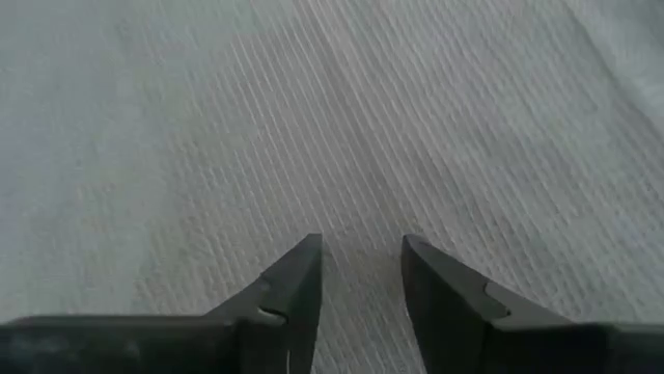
The camera is separated from the spot at pixel (119, 326) by 34 mm.
The spot at pixel (206, 269) appears at a camera distance of 115 mm.
In this image, the depth of the spot at pixel (465, 205) is roughly 113 mm.
As far as I can tell, the spot at pixel (160, 101) is 129 mm from the camera.
